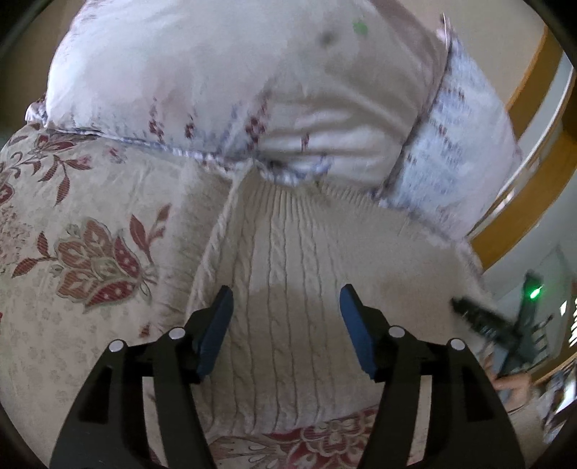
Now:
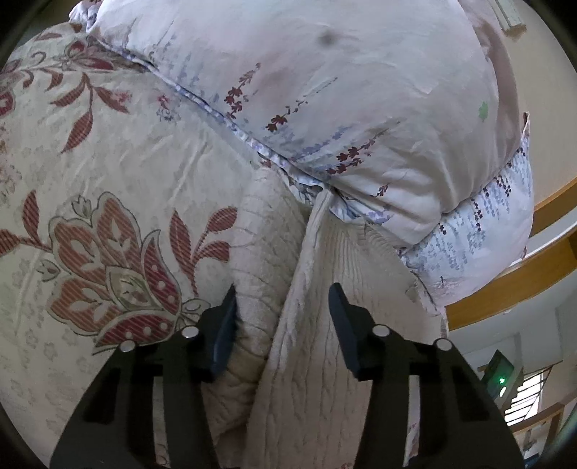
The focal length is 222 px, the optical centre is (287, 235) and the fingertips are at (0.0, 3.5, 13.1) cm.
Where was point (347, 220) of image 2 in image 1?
[296, 183]
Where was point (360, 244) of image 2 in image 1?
[315, 199]
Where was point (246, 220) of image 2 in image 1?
[177, 201]
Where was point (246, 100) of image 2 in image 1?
[162, 125]
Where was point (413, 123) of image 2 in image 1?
[291, 72]
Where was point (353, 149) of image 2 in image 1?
[252, 118]
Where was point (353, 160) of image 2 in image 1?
[259, 127]
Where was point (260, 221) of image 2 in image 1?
[183, 199]
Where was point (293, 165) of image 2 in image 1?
[224, 156]
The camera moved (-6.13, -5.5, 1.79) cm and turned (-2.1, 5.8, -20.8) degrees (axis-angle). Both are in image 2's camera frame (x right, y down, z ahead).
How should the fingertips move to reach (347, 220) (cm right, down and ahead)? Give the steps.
In image 1: (296, 183)
Lens distortion: small
With the camera's turn undone = (296, 183) rotated by (2.1, -5.8, 20.8) degrees = (293, 177)
Parallax in x = 293 − 347 = -54 px
Pixels from centre = 293 − 287 = 6 px
Depth = (focal length × move right − pixels from centre × move ahead) ÷ parallax = (222 × (-6.13) − 6 × 1.79) ÷ (-54) = (-1360.86 − 10.74) ÷ (-54) = -1371.6 ÷ (-54) = 25.4 cm
Right of the camera ≈ 7.1 cm
Down from the camera ≈ -1.8 cm
From the fingertips = (right, down, depth) − fingertips = (7.1, -1.8, 25.4) − (0.0, 3.5, 13.1) = (7.1, -5.3, 12.3) cm
Between the fingers? no
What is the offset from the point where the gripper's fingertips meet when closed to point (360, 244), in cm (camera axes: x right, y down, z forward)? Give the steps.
In image 1: (315, 199)
Lens distortion: small
With the camera's turn undone = (315, 199) rotated by (2.1, -5.8, 20.8) degrees = (305, 199)
Parallax in x = 305 − 360 = -55 px
Pixels from centre = 305 − 287 = 18 px
Depth = (focal length × move right − pixels from centre × move ahead) ÷ parallax = (222 × (-6.13) − 18 × 1.79) ÷ (-55) = (-1360.86 − 32.22) ÷ (-55) = -1393.08 ÷ (-55) = 25.3 cm
Right of the camera ≈ 8.6 cm
Down from the camera ≈ 1.0 cm
From the fingertips = (right, down, depth) − fingertips = (8.6, 1.0, 25.3) − (0.0, 3.5, 13.1) = (8.6, -2.5, 12.2) cm
Between the fingers? no
